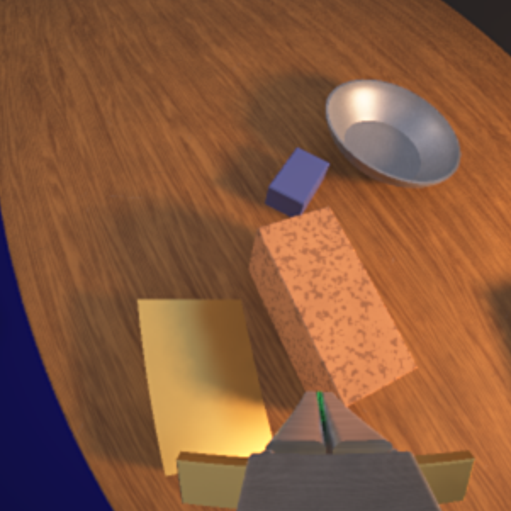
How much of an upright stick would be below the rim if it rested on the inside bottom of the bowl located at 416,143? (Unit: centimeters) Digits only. 3.5
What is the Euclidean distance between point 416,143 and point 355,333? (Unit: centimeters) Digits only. 25.4
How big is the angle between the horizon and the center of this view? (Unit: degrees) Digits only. 63
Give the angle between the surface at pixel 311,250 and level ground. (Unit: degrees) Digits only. 0
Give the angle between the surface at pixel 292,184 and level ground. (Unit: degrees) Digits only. 0
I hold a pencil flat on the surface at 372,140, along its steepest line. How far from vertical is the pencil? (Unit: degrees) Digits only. 90
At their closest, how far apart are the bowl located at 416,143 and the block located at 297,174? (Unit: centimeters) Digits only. 1.6
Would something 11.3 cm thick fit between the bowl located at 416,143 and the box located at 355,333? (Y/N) N
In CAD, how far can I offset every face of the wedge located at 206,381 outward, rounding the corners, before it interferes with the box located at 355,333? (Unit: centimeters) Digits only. 1.4
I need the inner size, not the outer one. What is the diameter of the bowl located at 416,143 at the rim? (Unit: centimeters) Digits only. 13.4
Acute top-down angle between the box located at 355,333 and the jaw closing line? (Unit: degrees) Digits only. 63
